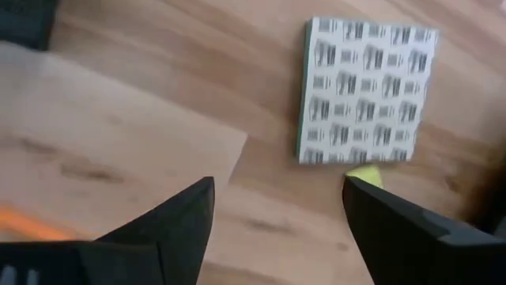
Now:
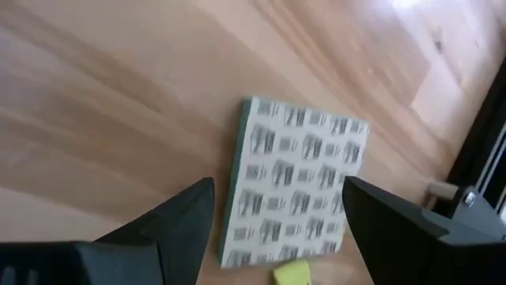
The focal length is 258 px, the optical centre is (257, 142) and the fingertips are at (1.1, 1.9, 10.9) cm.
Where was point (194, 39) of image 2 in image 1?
out of view
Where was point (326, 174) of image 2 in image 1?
[390, 83]
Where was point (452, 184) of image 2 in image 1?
out of view
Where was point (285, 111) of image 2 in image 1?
[343, 26]
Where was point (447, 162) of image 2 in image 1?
out of view
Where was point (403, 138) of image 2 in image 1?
[490, 45]
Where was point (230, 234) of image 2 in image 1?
[304, 135]
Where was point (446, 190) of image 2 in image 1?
out of view
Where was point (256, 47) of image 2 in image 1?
out of view
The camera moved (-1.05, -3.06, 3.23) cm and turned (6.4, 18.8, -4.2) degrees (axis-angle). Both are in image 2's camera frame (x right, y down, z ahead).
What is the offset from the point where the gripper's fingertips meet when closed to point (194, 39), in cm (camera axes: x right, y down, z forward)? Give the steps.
Same point in image 1: out of view, so can't triangulate
Depth by eye ≈ 10.0 cm
Right of the camera = (x − centre x) × depth ÷ focal length = (194 − 257) × 10.0 ÷ 258 = -2.4 cm
Down from the camera = (y − centre y) × depth ÷ focal length = (39 − 142) × 10.0 ÷ 258 = -4.0 cm
Offset = (right, down, depth) − fingertips = (-2.4, -4.0, 10.0) − (1.1, 1.9, 10.9) = (-3.5, -5.9, -0.9) cm
If I closed now, would that point be between the fingertips? no
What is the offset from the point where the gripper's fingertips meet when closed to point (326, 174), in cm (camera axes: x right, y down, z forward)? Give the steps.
Same point in image 1: (390, 83)
Lens distortion: small
Corrected for the turn = (390, 83) rotated by (-6.4, -18.8, 4.2) degrees = (297, 123)
Shift in y = 123 − 174 = -51 px
Pixels from centre = 123 − 142 = -19 px
Depth = (focal length × move down − pixels from centre × move ahead) ÷ shift = (258 × (-3.06) − (-19) × 3.23) ÷ (-51) = (-789.48 − (-61.37)) ÷ (-51) = -728.11 ÷ (-51) = 14.3 cm
Right of the camera = (x − centre x) × depth ÷ focal length = (326 − 257) × 14.3 ÷ 258 = 3.8 cm
Down from the camera = (y − centre y) × depth ÷ focal length = (174 − 142) × 14.3 ÷ 258 = 1.8 cm
Offset = (right, down, depth) − fingertips = (3.8, 1.8, 14.3) − (1.1, 1.9, 10.9) = (2.7, -0.1, 3.4) cm
If I closed now, would that point be between the fingertips? no
